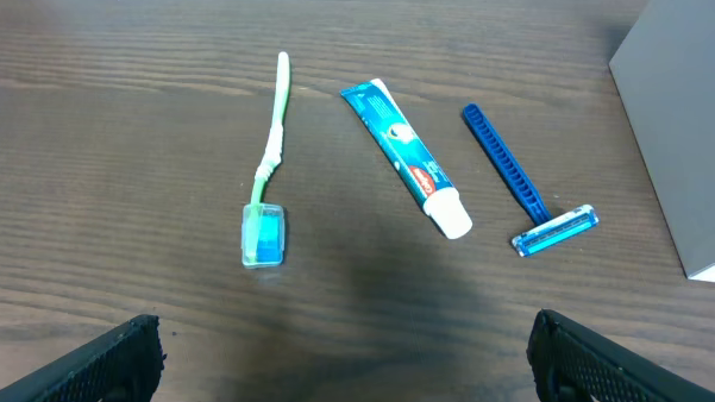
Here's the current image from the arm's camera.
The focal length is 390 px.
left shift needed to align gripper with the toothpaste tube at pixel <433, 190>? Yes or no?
no
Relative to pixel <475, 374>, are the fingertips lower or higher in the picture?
higher
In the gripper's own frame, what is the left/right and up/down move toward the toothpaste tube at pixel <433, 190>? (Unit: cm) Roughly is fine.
right: 6 cm / down: 2 cm
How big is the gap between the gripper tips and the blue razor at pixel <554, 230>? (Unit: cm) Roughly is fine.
17 cm
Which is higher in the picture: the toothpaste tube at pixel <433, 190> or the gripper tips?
the toothpaste tube at pixel <433, 190>
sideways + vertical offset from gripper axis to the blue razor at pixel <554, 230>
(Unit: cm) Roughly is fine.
right: 12 cm / down: 4 cm
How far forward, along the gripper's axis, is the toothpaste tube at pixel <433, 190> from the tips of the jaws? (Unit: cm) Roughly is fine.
13 cm
